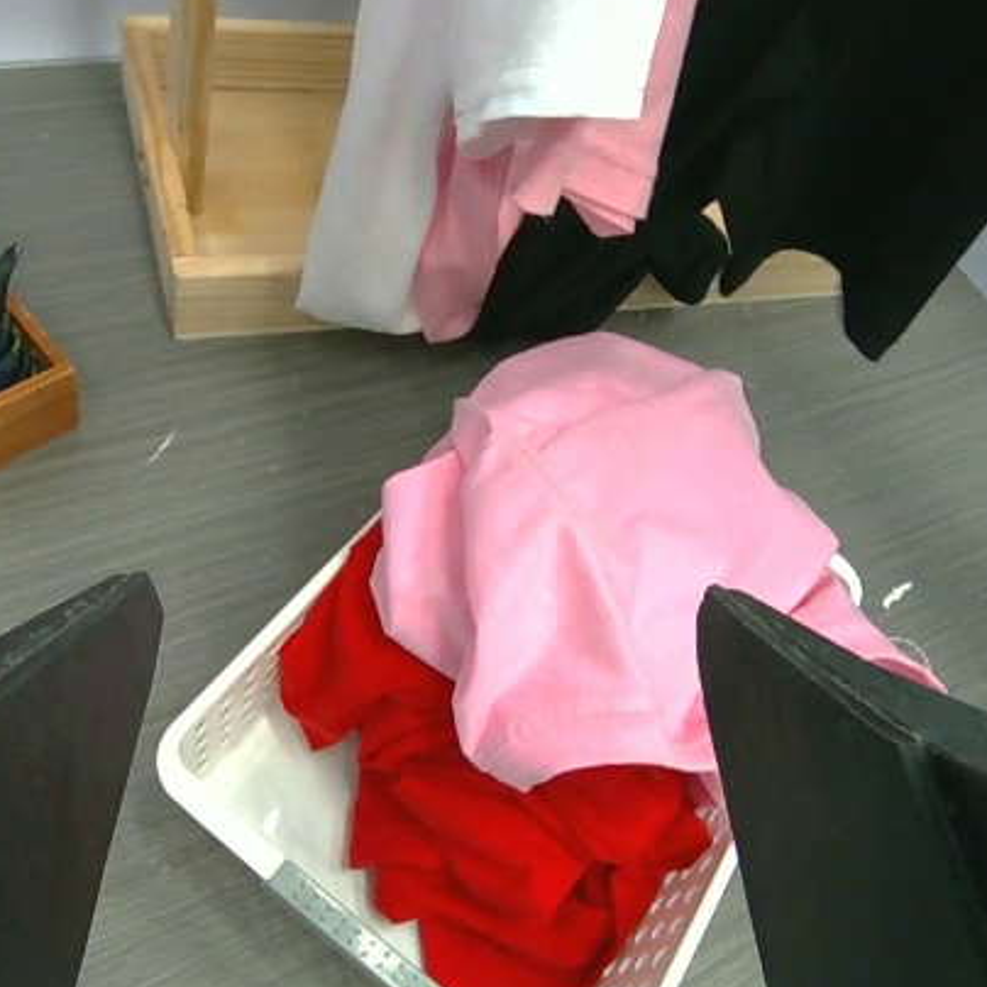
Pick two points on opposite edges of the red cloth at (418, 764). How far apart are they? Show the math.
Actual size ~ 19.0 cm
Edge pixels: (281, 653), (628, 934)
Size in pixels = sqrt((628 - 281)**2 + (934 - 653)**2) = 447 px
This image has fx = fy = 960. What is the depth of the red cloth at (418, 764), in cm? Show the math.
Depth = focal length * actual size / size in pixels = 960 * 19.0 / 447 = 40.8 cm
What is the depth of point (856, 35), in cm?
38.9
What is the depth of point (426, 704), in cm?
37.1
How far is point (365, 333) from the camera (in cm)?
59.8
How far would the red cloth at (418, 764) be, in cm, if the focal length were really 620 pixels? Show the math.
Depth = focal length * actual size / size in pixels = 620 * 19.0 / 447 = 26.4 cm
